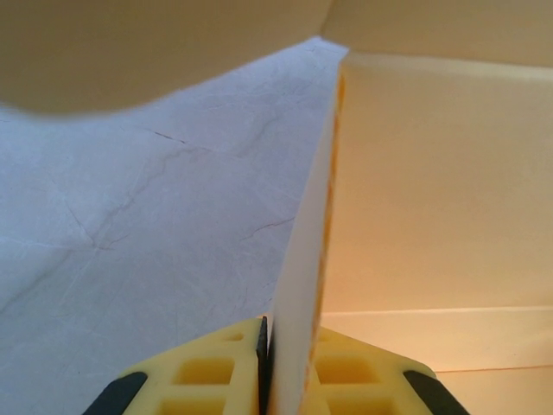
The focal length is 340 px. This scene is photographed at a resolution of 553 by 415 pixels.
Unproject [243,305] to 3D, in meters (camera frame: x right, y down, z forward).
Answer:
(-0.013, 0.044, 0.154)

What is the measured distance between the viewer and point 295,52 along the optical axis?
0.772 feet

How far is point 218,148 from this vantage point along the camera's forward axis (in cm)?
18.9

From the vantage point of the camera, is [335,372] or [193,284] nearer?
[335,372]

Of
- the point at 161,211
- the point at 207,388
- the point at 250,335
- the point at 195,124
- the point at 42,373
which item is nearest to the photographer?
the point at 207,388

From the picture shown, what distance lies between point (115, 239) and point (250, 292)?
67 mm

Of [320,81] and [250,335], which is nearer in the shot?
[250,335]

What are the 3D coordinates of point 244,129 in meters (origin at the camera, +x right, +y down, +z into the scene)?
(-0.016, -0.046, 0.198)

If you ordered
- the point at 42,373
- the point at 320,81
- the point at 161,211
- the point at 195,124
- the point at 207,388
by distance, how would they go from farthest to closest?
the point at 320,81 → the point at 195,124 → the point at 161,211 → the point at 42,373 → the point at 207,388

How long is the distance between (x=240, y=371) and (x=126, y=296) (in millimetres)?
101

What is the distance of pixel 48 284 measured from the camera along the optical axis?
143 millimetres

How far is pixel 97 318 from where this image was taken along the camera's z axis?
0.14 m

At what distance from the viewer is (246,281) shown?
159 mm

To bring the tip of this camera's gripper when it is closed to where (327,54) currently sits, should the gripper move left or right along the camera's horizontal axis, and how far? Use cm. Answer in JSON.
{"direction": "right", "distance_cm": 3.9}

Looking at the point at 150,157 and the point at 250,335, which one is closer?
the point at 250,335

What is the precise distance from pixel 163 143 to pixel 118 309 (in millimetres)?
88

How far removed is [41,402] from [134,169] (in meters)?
0.10

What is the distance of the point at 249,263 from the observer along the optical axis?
0.535 ft

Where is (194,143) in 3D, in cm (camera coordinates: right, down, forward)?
(-4.2, -3.6, 18.7)

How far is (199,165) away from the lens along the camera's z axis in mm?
181

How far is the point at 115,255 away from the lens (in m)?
0.15

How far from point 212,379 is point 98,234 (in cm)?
11.0

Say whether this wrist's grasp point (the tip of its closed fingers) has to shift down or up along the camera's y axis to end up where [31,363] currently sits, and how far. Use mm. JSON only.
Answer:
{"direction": "down", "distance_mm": 25}

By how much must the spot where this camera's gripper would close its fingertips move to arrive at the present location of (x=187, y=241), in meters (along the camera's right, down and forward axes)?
(-0.041, -0.019, 0.069)

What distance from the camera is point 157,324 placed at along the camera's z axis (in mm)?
144

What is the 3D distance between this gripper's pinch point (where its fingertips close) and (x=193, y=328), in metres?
0.07
